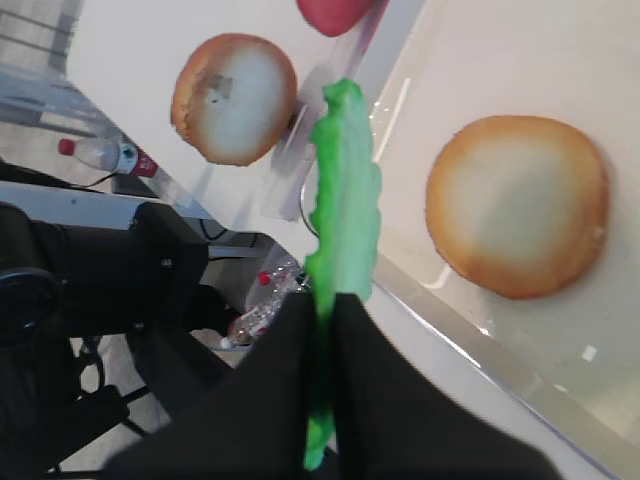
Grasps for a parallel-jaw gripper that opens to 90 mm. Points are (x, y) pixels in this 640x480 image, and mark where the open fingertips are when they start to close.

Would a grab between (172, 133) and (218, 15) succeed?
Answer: No

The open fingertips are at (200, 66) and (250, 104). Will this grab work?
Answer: Yes

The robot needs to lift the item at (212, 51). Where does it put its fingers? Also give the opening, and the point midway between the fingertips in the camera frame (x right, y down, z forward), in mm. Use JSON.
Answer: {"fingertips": [[196, 154], [245, 30]], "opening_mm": 90, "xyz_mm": [-70, -89, 334]}

